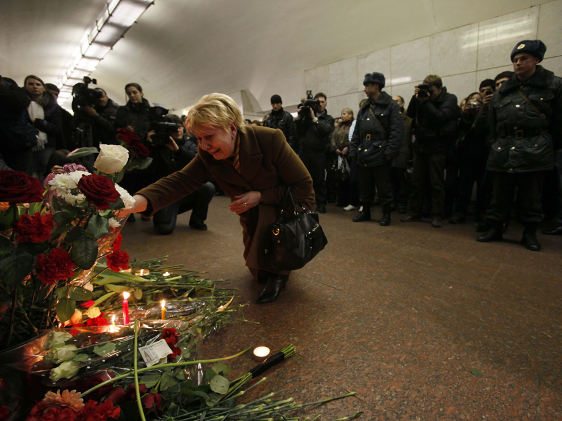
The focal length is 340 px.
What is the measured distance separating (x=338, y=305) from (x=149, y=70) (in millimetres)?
10875

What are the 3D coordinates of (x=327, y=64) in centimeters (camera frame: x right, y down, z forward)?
(96, -296, 678)

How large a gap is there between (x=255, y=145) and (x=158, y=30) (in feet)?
27.2

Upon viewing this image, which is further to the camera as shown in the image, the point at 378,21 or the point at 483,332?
the point at 378,21

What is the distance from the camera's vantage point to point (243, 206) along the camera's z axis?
193 cm

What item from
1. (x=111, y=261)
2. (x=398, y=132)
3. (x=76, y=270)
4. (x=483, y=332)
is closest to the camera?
(x=76, y=270)

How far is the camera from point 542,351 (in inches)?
56.2

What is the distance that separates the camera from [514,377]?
127 centimetres

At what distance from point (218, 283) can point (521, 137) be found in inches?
108

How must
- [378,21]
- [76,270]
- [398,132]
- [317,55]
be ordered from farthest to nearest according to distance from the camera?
[317,55] > [378,21] > [398,132] > [76,270]

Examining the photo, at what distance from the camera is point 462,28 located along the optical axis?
479 centimetres

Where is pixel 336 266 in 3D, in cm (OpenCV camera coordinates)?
(42, 42, 251)

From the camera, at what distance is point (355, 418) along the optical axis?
3.65ft

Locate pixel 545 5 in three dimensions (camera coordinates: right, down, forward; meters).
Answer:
(3.28, -2.55, 4.07)

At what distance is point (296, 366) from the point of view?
4.54 ft

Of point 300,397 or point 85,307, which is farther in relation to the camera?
point 85,307

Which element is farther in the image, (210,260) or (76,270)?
(210,260)

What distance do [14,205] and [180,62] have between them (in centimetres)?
1018

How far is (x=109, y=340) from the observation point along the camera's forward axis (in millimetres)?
1067

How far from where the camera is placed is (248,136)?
6.07ft

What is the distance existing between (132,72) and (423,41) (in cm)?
886

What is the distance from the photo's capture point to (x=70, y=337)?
1.01 meters

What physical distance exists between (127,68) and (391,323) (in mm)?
11180
